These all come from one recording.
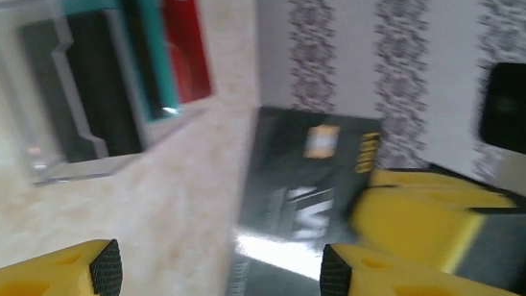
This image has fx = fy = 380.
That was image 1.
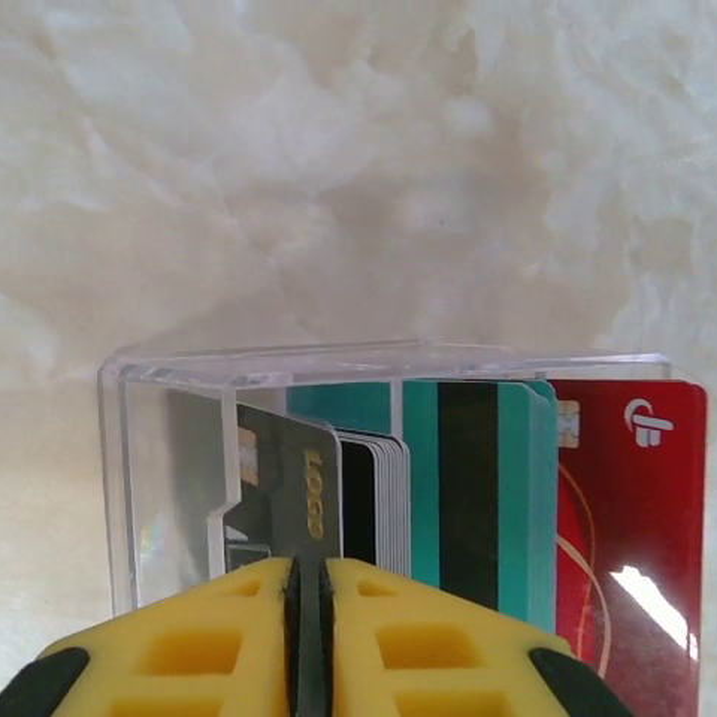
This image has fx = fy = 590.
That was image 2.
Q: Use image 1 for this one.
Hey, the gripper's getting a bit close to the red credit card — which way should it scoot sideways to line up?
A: left
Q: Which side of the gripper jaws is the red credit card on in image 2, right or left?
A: right
